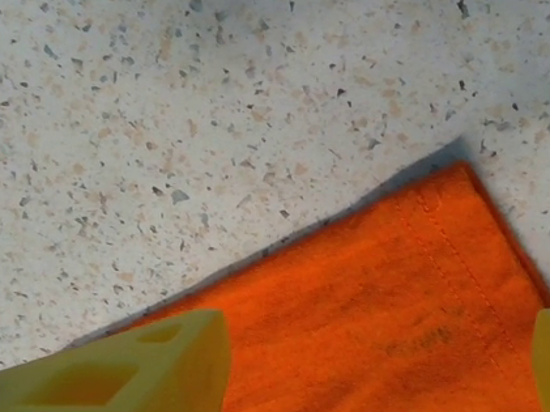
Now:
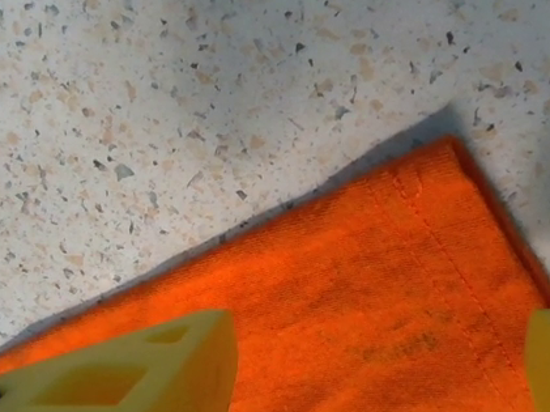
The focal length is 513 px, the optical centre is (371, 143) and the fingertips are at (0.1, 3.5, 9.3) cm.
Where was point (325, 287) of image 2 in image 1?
[355, 290]
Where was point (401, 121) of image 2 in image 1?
[422, 150]
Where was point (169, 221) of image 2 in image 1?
[217, 239]
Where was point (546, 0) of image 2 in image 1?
[535, 57]
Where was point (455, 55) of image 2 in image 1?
[465, 98]
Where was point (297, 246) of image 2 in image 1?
[332, 256]
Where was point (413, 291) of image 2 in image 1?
[431, 290]
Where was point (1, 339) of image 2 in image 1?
[44, 355]
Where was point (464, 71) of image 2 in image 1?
[473, 110]
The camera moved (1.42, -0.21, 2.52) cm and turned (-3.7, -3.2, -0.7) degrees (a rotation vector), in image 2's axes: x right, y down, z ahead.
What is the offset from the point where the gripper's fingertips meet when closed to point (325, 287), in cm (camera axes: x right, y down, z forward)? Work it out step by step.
Same point in image 1: (355, 290)
Lens distortion: small
Corrected for the turn = (355, 290) rotated by (3.7, 3.2, 0.7) degrees = (382, 255)
Parallax in x = 382 - 325 = 57 px
Pixels from centre = 382 - 371 = 11 px
Depth = (focal length * move right - pixels from centre * move ahead) / parallax = (513 * 1.42 - 11 * 2.52) / 57 = (728.46 - 27.72) / 57 = 700.74 / 57 = 12.3 cm
Right of the camera = (x - centre x) * depth / focal length = (325 - 371) * 12.3 / 513 = -1.1 cm
Down from the camera = (y - centre y) * depth / focal length = (287 - 143) * 12.3 / 513 = 3.5 cm
From the fingertips = (right, down, depth) - fingertips = (-1.1, 3.5, 12.3) - (0.1, 3.5, 9.3) = (-1.2, 0.0, 3.0) cm
Would the fingertips close on that exact spot? no
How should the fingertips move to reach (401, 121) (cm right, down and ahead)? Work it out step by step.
Same point in image 1: (422, 150)
Lens distortion: small
Corrected for the turn = (422, 150) rotated by (3.7, 3.2, 0.7) degrees = (451, 118)
Parallax in x = 451 - 401 = 50 px
Pixels from centre = 451 - 371 = 80 px
Depth = (focal length * move right - pixels from centre * move ahead) / parallax = (513 * 1.42 - 80 * 2.52) / 50 = (728.46 - 201.6) / 50 = 526.86 / 50 = 10.5 cm
Right of the camera = (x - centre x) * depth / focal length = (401 - 371) * 10.5 / 513 = 0.6 cm
Down from the camera = (y - centre y) * depth / focal length = (121 - 143) * 10.5 / 513 = -0.5 cm
From the fingertips = (right, down, depth) - fingertips = (0.6, -0.5, 10.5) - (0.1, 3.5, 9.3) = (0.5, -4.0, 1.2) cm
Would the fingertips close on that exact spot? no
